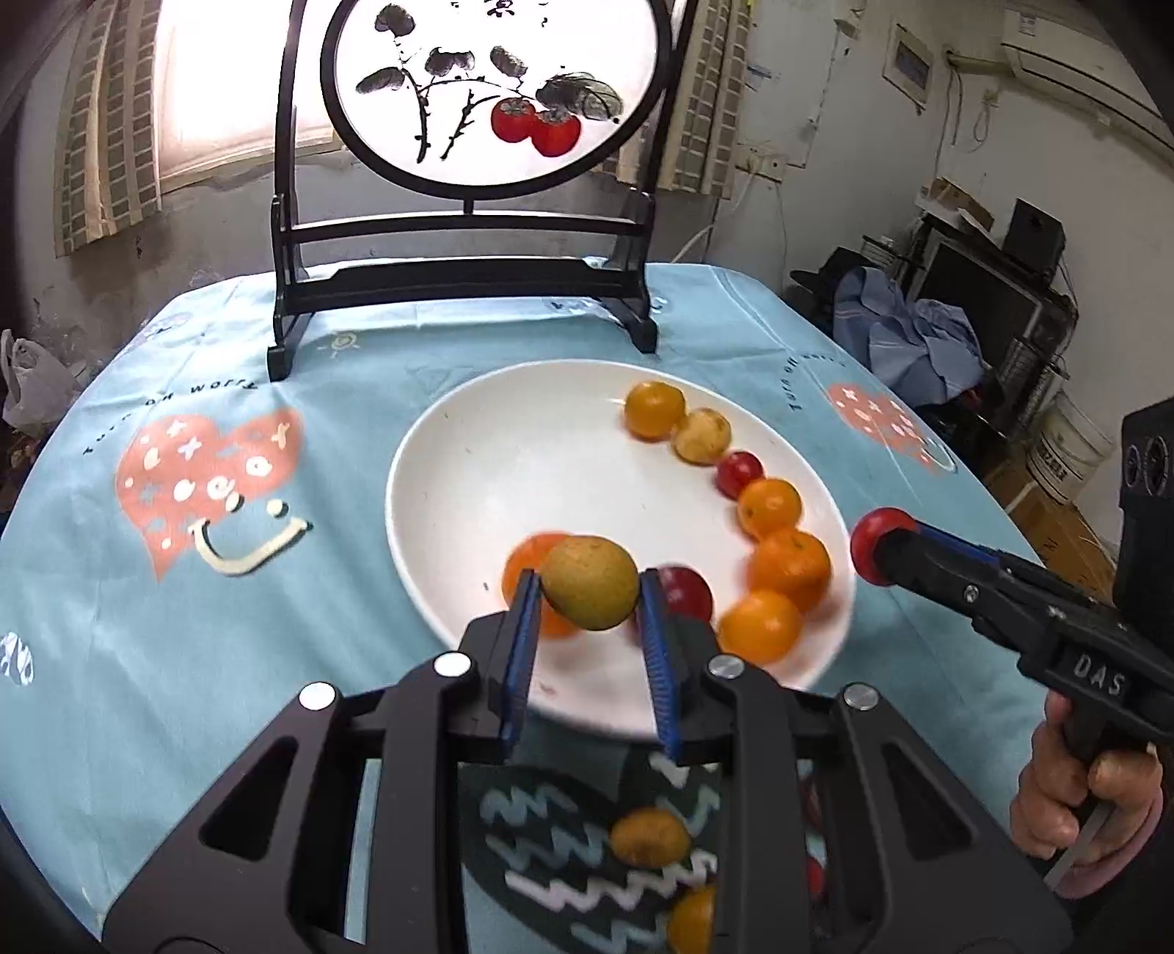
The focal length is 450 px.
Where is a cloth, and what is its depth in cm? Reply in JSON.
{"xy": [923, 349], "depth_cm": 83.9}
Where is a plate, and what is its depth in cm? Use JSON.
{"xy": [523, 452], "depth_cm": 28.0}
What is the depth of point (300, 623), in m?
0.170
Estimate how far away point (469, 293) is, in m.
0.400
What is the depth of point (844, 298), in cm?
97.3
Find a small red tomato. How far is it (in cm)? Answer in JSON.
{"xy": [739, 468], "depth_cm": 27.0}
